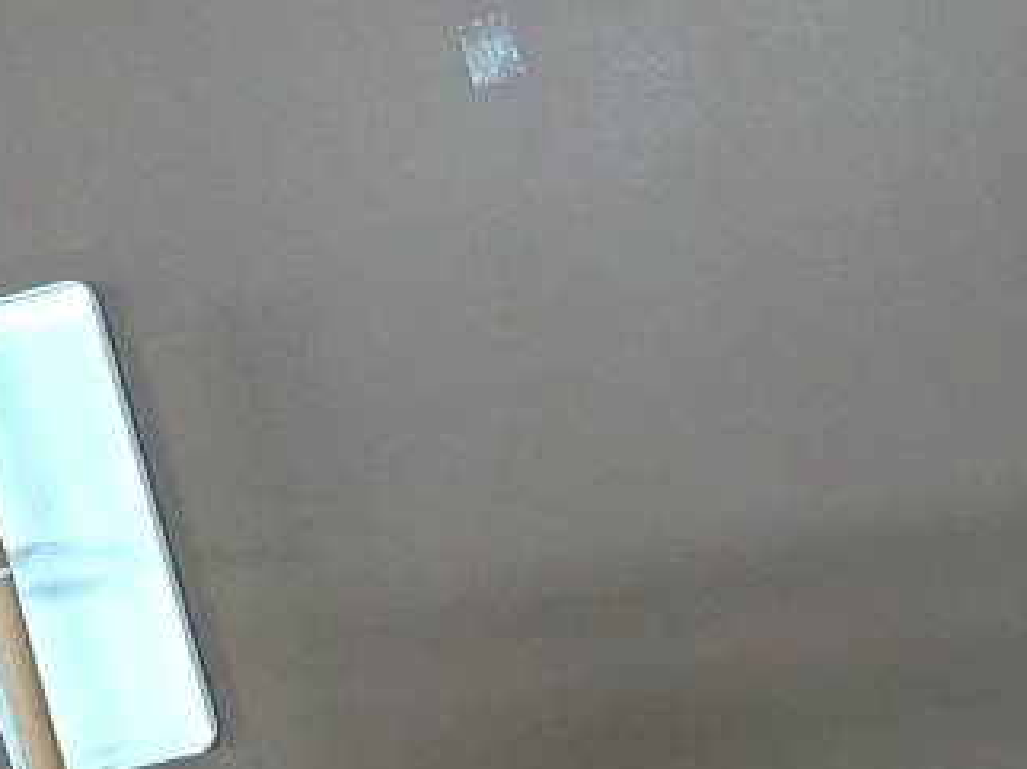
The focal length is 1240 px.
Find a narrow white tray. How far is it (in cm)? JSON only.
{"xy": [30, 352], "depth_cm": 60.1}
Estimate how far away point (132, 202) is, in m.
0.59
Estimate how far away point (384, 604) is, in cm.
60.5
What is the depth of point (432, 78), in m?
0.58
